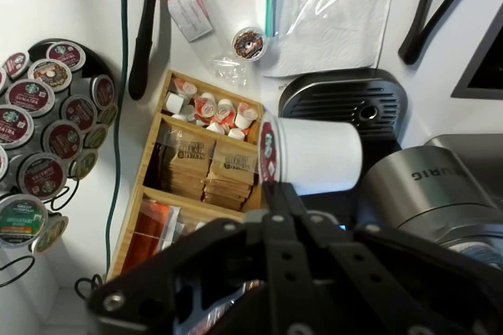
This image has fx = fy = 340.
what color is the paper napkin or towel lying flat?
white
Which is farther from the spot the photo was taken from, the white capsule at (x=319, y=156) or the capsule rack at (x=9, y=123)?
capsule rack
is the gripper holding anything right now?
Yes, it's holding a white coffee pod.
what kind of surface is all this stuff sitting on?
It's sitting on a white countertop or table.
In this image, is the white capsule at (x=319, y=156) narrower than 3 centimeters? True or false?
False
